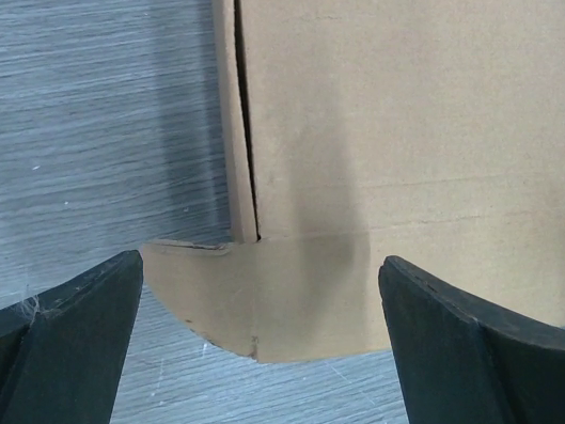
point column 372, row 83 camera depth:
167 mm
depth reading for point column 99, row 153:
204 mm
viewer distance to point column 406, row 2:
169 mm
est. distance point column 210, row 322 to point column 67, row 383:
72 mm
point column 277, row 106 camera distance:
159 mm
